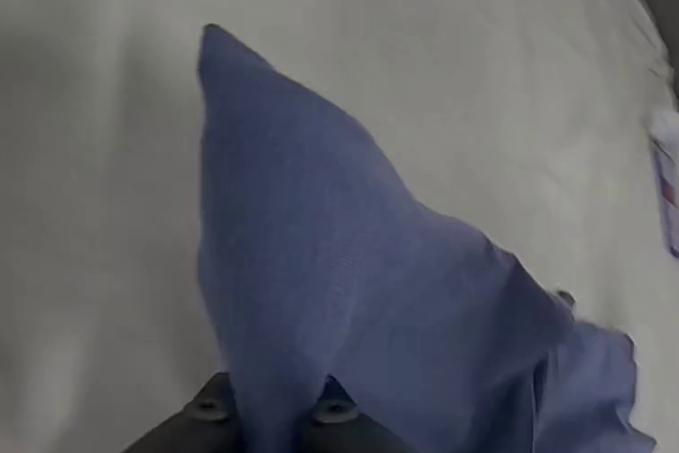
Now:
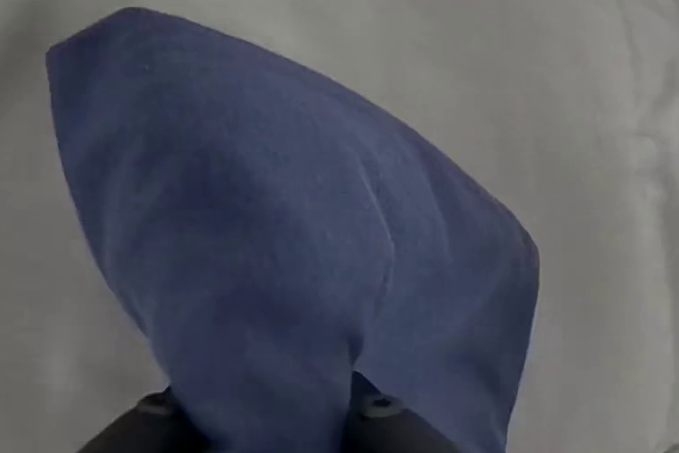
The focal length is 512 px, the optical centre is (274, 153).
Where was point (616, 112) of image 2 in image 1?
[497, 135]
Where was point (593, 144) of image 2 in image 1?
[456, 165]
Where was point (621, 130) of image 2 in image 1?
[502, 157]
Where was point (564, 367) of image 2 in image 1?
hidden
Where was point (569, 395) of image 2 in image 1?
out of view
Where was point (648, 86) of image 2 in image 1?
[549, 117]
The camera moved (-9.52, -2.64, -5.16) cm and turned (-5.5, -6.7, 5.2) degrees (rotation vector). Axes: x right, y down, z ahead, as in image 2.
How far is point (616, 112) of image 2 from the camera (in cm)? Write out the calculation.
Match in image 1: (497, 135)
Lens distortion: too large to triangulate
Depth by eye: about 37.5 cm
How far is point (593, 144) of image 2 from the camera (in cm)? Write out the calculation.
Match in image 1: (456, 165)
Lens distortion: too large to triangulate
Depth by eye: about 34.1 cm
